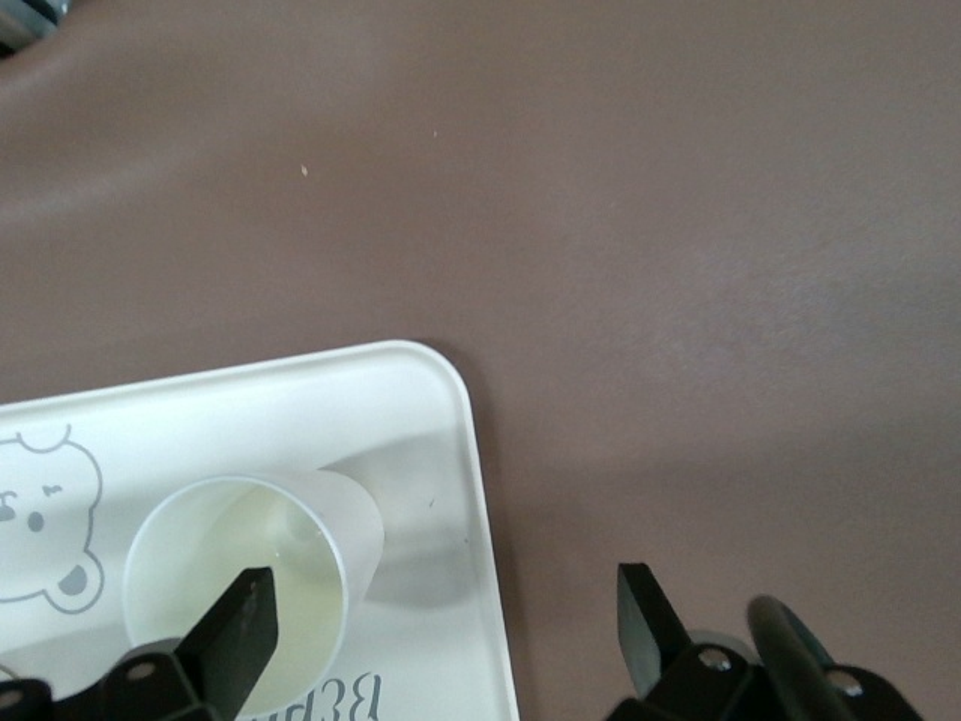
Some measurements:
> wrist cam: the tray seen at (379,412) above or below the jaws' center line, how far
(in metres)
0.025 up
> In which lateral direction, left or right, does the cup sit relative to the gripper?
left
> How far must the end effector move forward until its tips are level with the tray? (in metres) Number only.
0.107
> How far is the tray displaced sideways from the gripper fingers? (in metres)
0.036 to the left
> How much reach is still needed along the approach axis to get level with the cup? (in metres) Number only.
0.099
